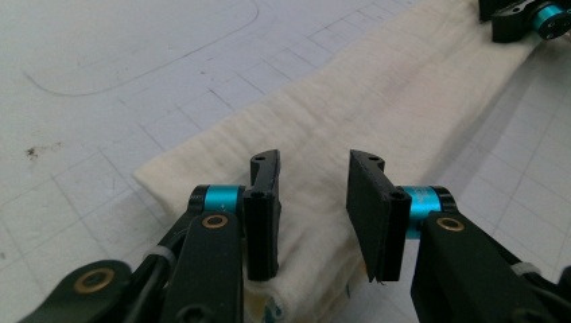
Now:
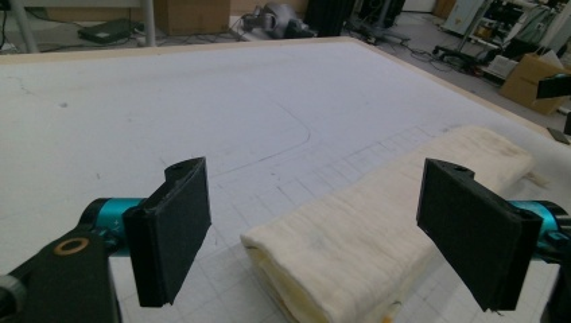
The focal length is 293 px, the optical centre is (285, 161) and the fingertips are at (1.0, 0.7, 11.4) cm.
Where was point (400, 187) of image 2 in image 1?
[391, 69]
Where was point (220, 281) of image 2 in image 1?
[118, 243]
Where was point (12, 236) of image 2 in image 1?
out of view
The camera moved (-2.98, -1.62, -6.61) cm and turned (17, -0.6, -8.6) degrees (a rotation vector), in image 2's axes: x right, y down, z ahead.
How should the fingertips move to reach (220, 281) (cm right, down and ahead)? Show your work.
In image 1: (118, 243)
Lens distortion: small
Corrected for the turn = (118, 243) rotated by (-17, 0.6, 8.6) degrees = (83, 316)
Disparity in x = 83 - 220 = -137 px
Pixels from centre = 83 - 285 = -202 px
Depth = (focal length × move right - pixels from centre × move ahead) / disparity = (293 × (-2.98) - (-202) × (-6.61)) / (-137) = (-873.14 - 1335.22) / (-137) = -2208.36 / (-137) = 16.1 cm
Right of the camera = (x - centre x) × depth / focal length = (220 - 285) × 16.1 / 293 = -3.6 cm
Down from the camera = (y - centre y) × depth / focal length = (281 - 161) × 16.1 / 293 = 6.6 cm
Offset = (right, down, depth) - fingertips = (-3.6, 6.6, 16.1) - (1.0, 0.7, 11.4) = (-4.6, 5.9, 4.7) cm
Between the fingers? no
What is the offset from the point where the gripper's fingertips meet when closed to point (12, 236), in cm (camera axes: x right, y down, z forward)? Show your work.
In image 1: out of view, so can't triangulate
Depth by eye ≈ 15.7 cm
Right of the camera ≈ -14.8 cm
Down from the camera ≈ 4.0 cm
Offset = (right, down, depth) - fingertips = (-14.8, 4.0, 15.7) - (1.0, 0.7, 11.4) = (-15.8, 3.3, 4.3) cm
Between the fingers? no
